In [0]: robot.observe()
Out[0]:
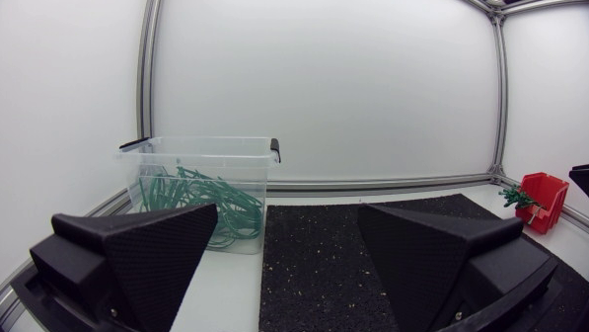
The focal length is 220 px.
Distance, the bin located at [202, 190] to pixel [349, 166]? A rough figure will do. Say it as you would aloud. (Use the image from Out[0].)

eighteen inches

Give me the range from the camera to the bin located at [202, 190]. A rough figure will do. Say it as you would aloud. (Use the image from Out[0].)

twelve inches

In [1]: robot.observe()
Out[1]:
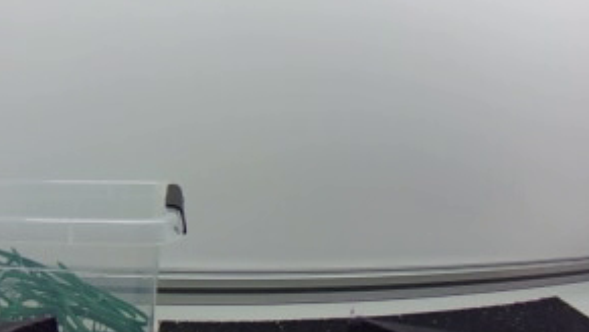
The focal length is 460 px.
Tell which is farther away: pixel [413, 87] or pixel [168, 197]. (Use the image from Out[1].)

pixel [413, 87]

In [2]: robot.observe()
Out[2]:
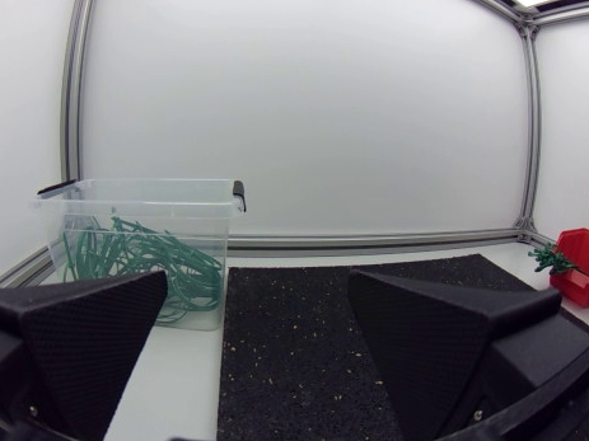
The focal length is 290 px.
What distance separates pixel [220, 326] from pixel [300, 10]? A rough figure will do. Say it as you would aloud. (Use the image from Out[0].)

twenty-eight inches

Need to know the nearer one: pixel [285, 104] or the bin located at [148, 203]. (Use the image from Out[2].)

the bin located at [148, 203]

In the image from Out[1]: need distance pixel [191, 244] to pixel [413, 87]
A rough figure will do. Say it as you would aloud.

sixteen inches

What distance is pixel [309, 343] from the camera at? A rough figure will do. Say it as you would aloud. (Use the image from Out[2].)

thirteen inches

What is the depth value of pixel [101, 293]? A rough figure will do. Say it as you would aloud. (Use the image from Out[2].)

two inches

